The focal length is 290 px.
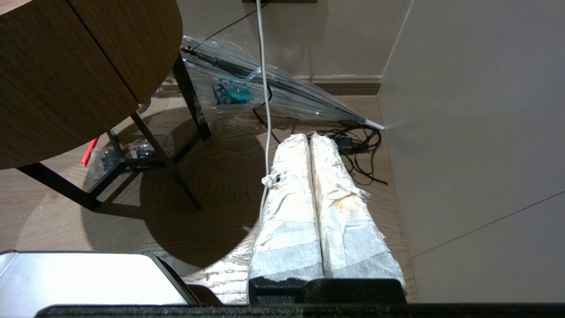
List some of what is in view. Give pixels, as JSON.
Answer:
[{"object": "clear umbrella", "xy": [260, 88]}]

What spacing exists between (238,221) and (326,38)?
51.4 cm

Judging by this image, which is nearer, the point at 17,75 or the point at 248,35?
the point at 17,75

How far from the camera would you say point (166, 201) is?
0.756 m

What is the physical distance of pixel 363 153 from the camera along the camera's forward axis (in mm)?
751

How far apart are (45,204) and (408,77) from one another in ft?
3.126

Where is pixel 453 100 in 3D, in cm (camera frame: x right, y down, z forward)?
(27.6, -9.6, 45.6)

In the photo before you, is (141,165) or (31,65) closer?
(31,65)

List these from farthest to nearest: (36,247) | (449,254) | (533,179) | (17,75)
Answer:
1. (36,247)
2. (449,254)
3. (533,179)
4. (17,75)

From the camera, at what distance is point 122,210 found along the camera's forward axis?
0.738 m

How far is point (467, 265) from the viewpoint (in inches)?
16.37

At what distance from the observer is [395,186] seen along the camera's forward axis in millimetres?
705

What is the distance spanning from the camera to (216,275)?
2.201 ft

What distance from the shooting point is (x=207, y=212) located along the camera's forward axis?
2.435ft

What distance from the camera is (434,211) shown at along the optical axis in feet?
1.676

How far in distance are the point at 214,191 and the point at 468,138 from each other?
23.35 inches

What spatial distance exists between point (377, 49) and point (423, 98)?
23.6 centimetres

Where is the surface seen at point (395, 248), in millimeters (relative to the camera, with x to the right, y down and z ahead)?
(253, 202, 637)
